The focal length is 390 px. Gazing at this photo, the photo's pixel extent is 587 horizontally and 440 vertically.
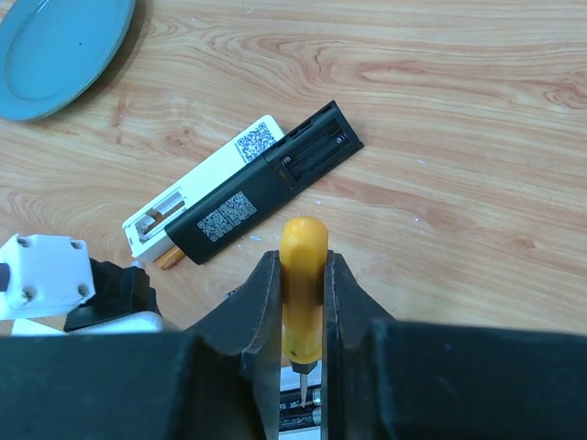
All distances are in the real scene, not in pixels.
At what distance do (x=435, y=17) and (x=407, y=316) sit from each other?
0.22 metres

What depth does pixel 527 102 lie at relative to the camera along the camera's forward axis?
9.70 inches

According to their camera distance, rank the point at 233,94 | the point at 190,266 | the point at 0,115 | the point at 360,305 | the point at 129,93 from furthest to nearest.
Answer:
the point at 0,115 → the point at 129,93 → the point at 233,94 → the point at 190,266 → the point at 360,305

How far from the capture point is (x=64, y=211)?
37.6 cm

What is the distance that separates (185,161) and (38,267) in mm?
249

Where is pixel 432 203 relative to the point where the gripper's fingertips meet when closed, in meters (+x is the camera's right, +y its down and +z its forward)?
(0.093, -0.028, 0.102)

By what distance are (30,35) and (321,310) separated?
1.733ft

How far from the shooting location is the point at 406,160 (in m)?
0.27

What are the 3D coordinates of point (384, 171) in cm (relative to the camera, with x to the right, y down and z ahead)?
(6.3, -3.3, 26.9)

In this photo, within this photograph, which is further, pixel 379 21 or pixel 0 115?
pixel 0 115

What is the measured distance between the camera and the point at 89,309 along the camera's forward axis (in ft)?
0.36

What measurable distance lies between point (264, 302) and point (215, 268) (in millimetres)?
209

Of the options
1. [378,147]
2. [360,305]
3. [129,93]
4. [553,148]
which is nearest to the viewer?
[360,305]

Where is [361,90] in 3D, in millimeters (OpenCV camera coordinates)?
(52, -98, 294)

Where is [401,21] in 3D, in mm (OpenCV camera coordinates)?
(83, -153, 299)

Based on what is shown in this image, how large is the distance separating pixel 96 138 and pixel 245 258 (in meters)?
0.22

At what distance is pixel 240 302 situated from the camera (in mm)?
97

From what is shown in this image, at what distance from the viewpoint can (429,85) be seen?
0.28 m

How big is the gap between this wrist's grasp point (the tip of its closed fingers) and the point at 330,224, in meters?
0.13

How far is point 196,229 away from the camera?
282mm

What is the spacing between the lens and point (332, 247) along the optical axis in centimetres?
26.7

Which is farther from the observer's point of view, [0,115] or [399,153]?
[0,115]

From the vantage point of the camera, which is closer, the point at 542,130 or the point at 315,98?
the point at 542,130

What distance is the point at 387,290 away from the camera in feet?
0.81

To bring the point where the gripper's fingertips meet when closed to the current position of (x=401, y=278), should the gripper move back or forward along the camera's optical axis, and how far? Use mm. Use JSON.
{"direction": "forward", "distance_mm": 95}

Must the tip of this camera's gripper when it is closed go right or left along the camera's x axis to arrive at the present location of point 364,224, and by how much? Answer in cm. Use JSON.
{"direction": "right", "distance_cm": 5.1}

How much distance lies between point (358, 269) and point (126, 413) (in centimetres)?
23.3
